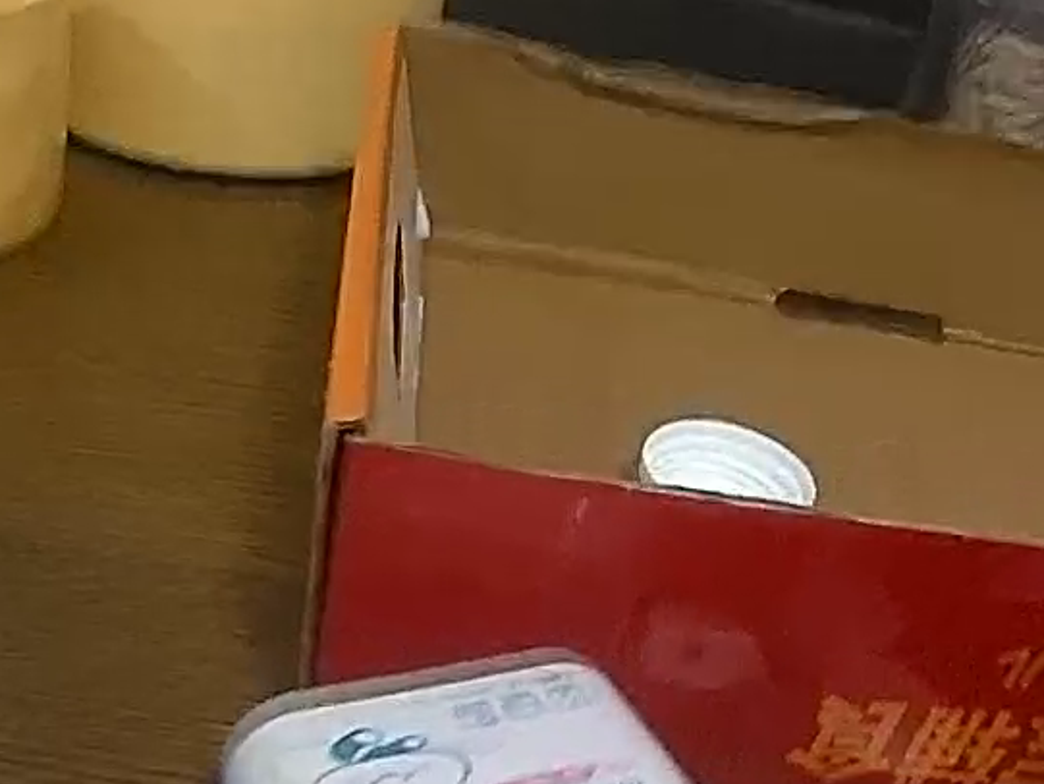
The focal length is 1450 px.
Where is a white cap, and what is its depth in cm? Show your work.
Position in the image: (743, 454)
Opposite edges: (641, 446), (810, 470)
Size in pixels = √((810 − 641)² + (470 − 446)²) = 171 px
Physical size ≈ 4.1 cm
Distance from the camera = focal length × physical size ÷ size in pixels = 1450 × 4.1 ÷ 171 = 34.8 cm
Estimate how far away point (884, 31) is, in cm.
55.3
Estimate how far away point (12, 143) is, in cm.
38.6
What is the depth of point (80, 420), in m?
0.34
